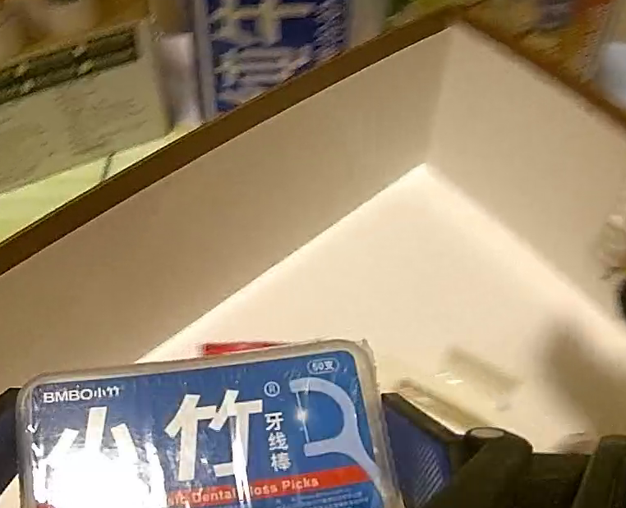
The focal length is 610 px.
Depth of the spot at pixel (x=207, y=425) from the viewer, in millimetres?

121 millimetres

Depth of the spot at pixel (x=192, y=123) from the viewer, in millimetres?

394 millimetres

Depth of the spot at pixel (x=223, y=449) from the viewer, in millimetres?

119 millimetres

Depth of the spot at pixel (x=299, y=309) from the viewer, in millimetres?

315 millimetres

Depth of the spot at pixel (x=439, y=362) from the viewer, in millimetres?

302 millimetres

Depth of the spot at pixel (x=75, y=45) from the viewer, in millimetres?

303 millimetres

